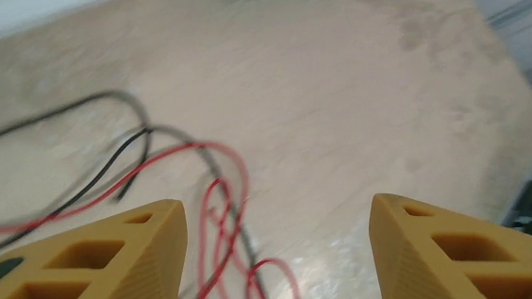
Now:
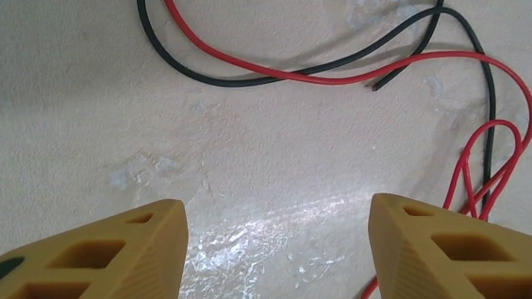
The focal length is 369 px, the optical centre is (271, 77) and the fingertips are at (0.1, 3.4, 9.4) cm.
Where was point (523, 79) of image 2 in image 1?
[232, 146]
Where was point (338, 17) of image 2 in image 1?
[72, 168]
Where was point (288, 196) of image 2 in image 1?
out of view
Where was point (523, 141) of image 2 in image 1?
[249, 184]
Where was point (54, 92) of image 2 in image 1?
out of view
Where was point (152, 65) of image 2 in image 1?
out of view
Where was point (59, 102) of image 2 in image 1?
out of view
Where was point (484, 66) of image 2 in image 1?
[198, 150]
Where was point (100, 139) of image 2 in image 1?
out of view
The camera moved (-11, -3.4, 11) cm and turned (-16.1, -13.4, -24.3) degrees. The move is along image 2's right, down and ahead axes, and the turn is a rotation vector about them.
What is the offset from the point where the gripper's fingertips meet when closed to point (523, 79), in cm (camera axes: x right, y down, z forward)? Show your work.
Match in image 1: (232, 146)
Lens distortion: small
Corrected for the turn = (232, 146) rotated by (16.1, 13.4, 24.3) degrees = (314, 40)
Disparity in x = 314 - 523 = -209 px
Pixels from centre = 314 - 271 = 43 px
Depth = (focal length * move right - pixels from centre * move ahead) / disparity = (369 * (-11) - 43 * 11) / (-209) = (-4059 - 473) / (-209) = -4532 / (-209) = 21.7 cm
Right of the camera ≈ 15.0 cm
Down from the camera ≈ 0.1 cm
Offset = (right, down, depth) - fingertips = (15.0, 0.1, 21.7) - (0.1, 3.4, 9.4) = (14.9, -3.3, 12.3) cm
Between the fingers? no
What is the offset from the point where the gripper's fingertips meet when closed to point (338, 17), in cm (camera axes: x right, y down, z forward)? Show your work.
Match in image 1: (72, 168)
Lens distortion: small
Corrected for the turn = (72, 168) rotated by (16.1, 13.4, 24.3) degrees = (174, -2)
Disparity in x = 174 - 338 = -164 px
Pixels from centre = 174 - 271 = -97 px
Depth = (focal length * move right - pixels from centre * move ahead) / disparity = (369 * (-11) - (-97) * 11) / (-164) = (-4059 - (-1067)) / (-164) = -2992 / (-164) = 18.2 cm
Right of the camera = (x - centre x) * depth / focal length = (338 - 271) * 18.2 / 369 = 3.3 cm
Down from the camera = (y - centre y) * depth / focal length = (17 - 77) * 18.2 / 369 = -3.0 cm
Offset = (right, down, depth) - fingertips = (3.3, -3.0, 18.2) - (0.1, 3.4, 9.4) = (3.2, -6.4, 8.8) cm
Between the fingers? no
